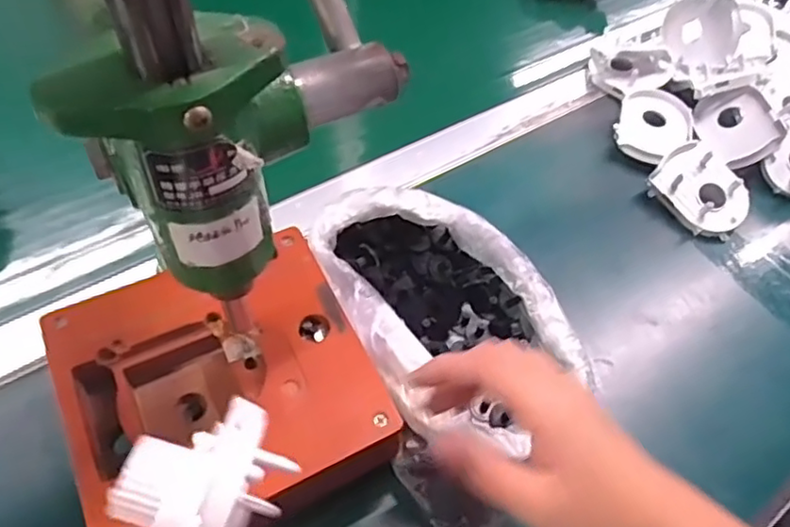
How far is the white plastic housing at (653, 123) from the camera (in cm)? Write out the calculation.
Endpoints: (613, 127), (693, 127)
Real size: about 7.4 cm
Size in the image = 693 - 613 = 80 px
Focal length: about 630 px
Distance = focal length * real size / size in the image = 630 * 7.4 / 80 = 58.3 cm
